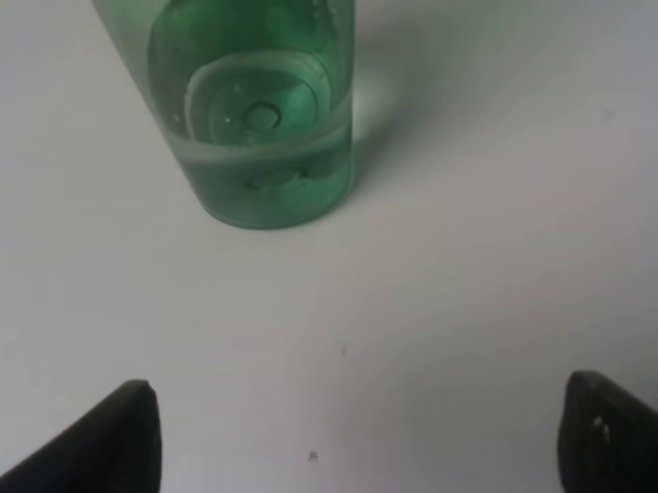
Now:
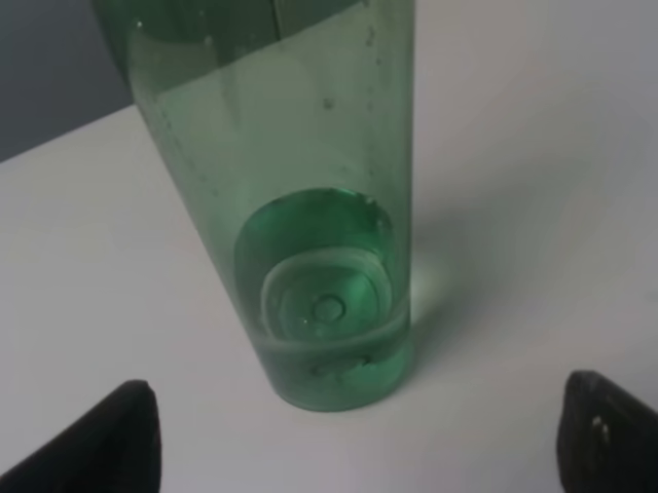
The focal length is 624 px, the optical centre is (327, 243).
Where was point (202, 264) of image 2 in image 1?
[123, 72]
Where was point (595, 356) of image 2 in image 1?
[546, 176]
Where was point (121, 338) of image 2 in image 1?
[34, 151]
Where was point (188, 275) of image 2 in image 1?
[108, 84]
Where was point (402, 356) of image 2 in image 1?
[343, 173]
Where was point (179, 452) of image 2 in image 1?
[103, 270]
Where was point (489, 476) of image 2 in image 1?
[427, 292]
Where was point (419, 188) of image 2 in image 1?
out of view
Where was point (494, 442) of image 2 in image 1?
[433, 260]
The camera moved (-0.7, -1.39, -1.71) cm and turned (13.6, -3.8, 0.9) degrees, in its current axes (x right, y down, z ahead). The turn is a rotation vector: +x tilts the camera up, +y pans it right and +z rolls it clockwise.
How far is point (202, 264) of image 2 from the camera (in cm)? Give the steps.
Same point in image 1: (123, 72)
Lens distortion: small
With the camera's turn undone = (123, 72) rotated by (-13.6, 3.8, -0.9) degrees = (173, 229)
Shift in y = 229 − 264 = -35 px
Pixels from centre = 229 − 243 = -14 px
Depth = (focal length × move down − pixels from centre × move ahead) / shift = (624 × (-1.39) − (-14) × (-1.71)) / (-35) = (-867.36 − 23.94) / (-35) = -891.3 / (-35) = 25.5 cm
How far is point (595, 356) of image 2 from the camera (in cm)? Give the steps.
Same point in image 1: (546, 176)
Lens distortion: small
With the camera's turn undone = (546, 176) rotated by (-13.6, 3.8, -0.9) degrees = (594, 321)
Shift in y = 321 − 356 = -35 px
Pixels from centre = 321 − 243 = 78 px
Depth = (focal length × move down − pixels from centre × move ahead) / shift = (624 × (-1.39) − 78 × (-1.71)) / (-35) = (-867.36 − (-133.38)) / (-35) = -733.98 / (-35) = 21.0 cm
